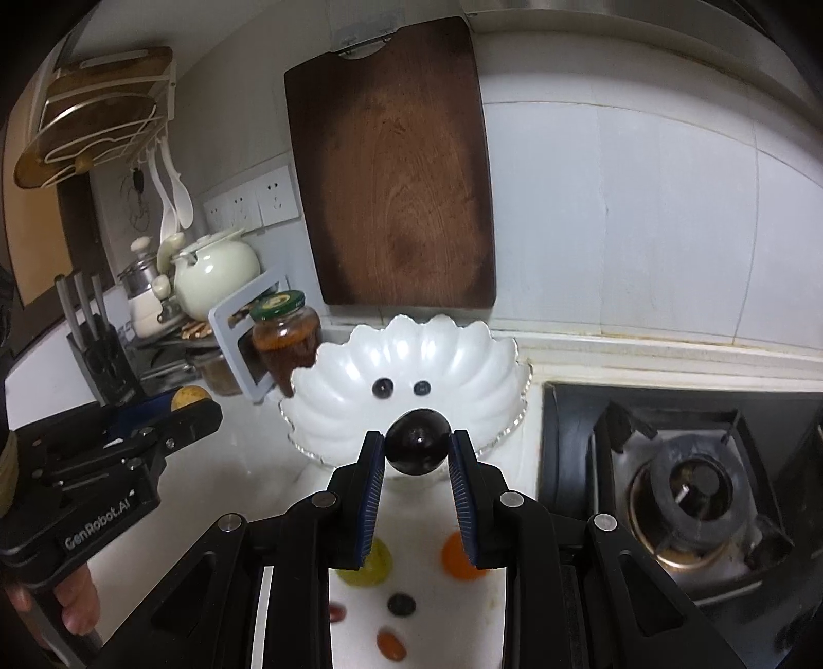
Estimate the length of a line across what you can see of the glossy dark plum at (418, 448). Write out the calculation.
Physical span ~ 2.7 cm
Opposite edges: (418, 409), (418, 475)
Span in the image = 475 - 409 = 66 px
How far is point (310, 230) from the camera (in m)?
0.43
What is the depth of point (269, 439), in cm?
38.6
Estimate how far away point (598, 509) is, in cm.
20.9
